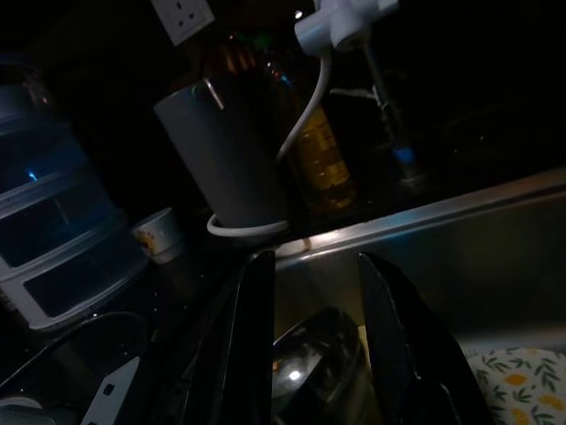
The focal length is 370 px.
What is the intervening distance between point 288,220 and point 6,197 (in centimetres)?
39.7

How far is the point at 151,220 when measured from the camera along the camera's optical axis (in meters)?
0.610

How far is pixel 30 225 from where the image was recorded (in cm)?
54.2

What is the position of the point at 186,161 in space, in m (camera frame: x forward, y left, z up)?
(0.497, 0.129, 0.068)

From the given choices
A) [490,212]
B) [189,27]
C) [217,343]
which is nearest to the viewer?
[217,343]

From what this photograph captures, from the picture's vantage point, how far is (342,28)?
274 millimetres

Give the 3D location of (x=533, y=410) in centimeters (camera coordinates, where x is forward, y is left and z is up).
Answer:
(32.0, -21.7, -17.2)

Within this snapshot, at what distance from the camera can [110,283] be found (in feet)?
1.910

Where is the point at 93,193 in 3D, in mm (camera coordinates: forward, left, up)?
(602, 306, 31)

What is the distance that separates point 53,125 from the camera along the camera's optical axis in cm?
57.7

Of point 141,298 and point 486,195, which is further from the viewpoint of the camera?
point 141,298

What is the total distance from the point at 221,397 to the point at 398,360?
0.034 metres

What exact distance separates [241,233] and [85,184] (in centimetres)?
29.3

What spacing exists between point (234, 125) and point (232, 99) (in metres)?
0.033

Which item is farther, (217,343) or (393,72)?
(393,72)

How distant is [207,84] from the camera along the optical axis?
0.444 metres

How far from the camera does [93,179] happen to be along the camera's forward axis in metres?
0.606

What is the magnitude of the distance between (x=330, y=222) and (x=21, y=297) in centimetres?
46.4

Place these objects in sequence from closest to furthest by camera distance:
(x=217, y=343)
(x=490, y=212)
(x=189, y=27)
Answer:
(x=217, y=343)
(x=490, y=212)
(x=189, y=27)

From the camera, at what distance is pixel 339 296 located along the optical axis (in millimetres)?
490

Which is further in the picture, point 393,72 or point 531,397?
point 393,72

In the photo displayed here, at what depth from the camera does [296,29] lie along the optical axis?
0.284 m
